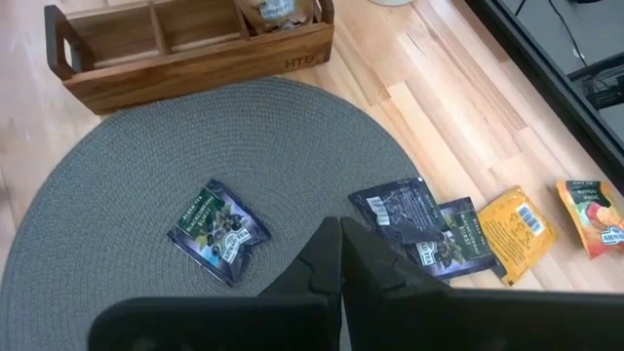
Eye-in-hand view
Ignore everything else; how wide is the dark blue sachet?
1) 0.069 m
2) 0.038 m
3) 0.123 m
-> 1
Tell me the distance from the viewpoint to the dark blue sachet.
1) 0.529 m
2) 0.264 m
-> 2
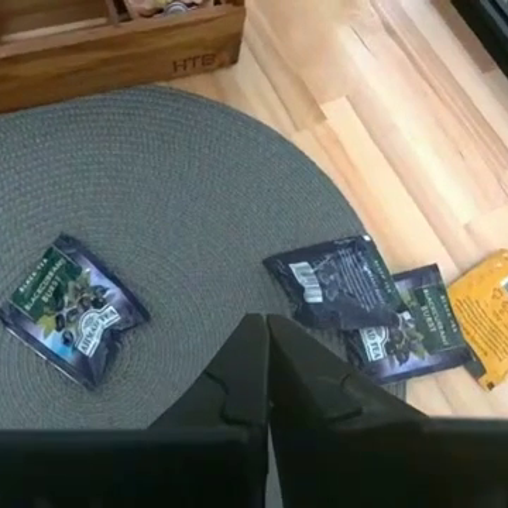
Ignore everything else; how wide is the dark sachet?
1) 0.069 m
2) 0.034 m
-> 1
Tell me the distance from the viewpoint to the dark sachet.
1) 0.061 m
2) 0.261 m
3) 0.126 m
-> 2
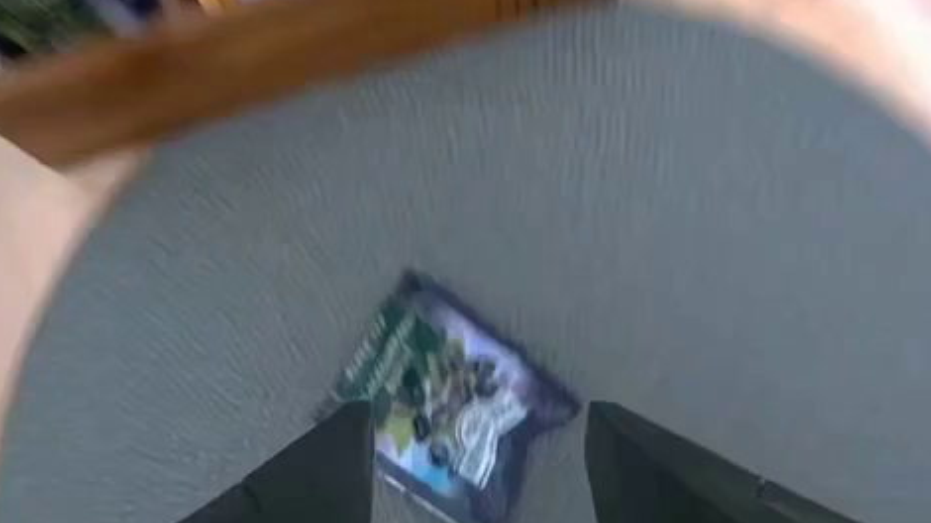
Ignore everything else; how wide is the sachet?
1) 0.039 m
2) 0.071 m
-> 2
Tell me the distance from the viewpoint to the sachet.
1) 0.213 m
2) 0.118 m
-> 1
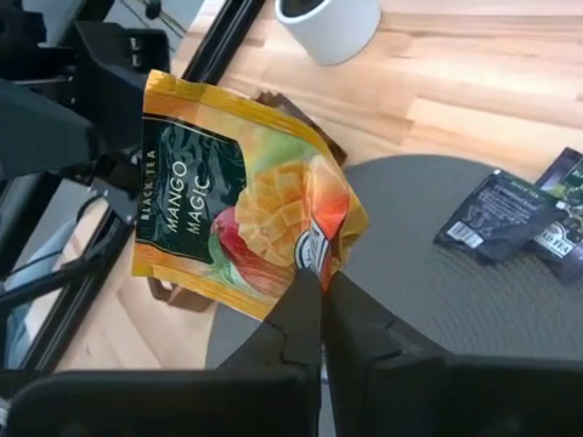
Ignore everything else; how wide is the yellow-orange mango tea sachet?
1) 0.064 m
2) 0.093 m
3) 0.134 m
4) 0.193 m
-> 1
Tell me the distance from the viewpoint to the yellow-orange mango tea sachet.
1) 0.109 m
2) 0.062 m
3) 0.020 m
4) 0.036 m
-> 1
